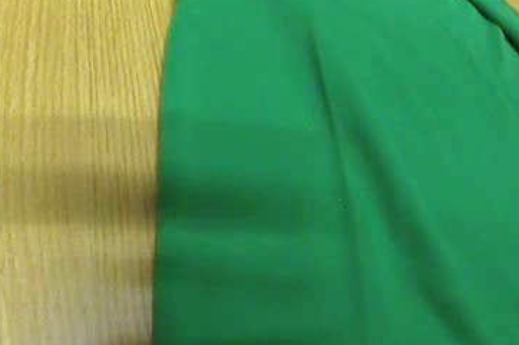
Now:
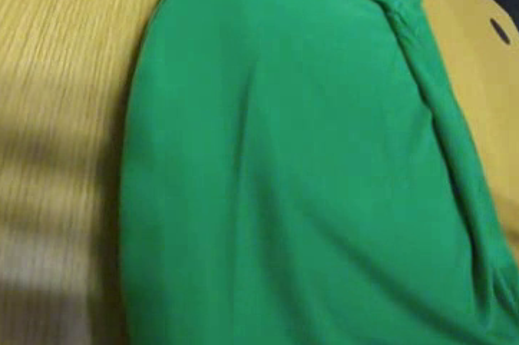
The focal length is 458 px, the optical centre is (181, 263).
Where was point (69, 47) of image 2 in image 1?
[123, 54]
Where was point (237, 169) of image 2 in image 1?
[343, 128]
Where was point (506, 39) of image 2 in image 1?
out of view
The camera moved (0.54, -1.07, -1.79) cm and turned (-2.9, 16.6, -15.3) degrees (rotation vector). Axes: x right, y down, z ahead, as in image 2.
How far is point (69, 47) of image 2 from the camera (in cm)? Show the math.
Match in image 1: (123, 54)
Lens distortion: too large to triangulate
Estimated depth ~ 18.0 cm
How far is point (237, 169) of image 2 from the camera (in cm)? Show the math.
Match in image 1: (343, 128)
Lens distortion: too large to triangulate
Estimated depth ~ 19.7 cm
